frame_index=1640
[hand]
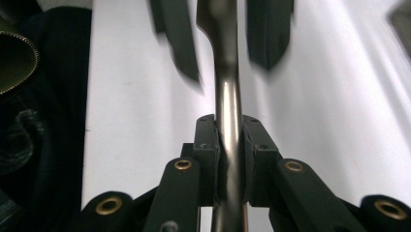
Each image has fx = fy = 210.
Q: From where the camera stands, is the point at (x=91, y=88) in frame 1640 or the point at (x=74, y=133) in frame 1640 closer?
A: the point at (x=91, y=88) in frame 1640
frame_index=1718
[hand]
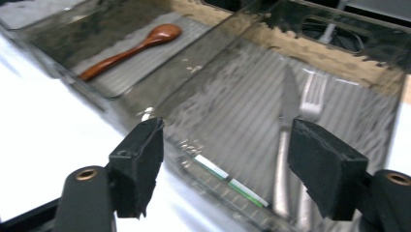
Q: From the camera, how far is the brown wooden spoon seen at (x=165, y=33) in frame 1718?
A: 34.3 cm
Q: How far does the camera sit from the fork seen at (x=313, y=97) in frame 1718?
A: 26.6 cm
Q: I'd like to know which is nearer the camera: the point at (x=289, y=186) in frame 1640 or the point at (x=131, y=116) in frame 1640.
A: the point at (x=289, y=186) in frame 1640
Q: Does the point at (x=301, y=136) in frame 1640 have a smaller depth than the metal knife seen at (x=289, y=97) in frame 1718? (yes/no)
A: yes
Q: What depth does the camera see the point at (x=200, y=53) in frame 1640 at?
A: 17.5 cm
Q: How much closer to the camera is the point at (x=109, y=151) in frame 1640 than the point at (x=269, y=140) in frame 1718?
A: 8.4 cm
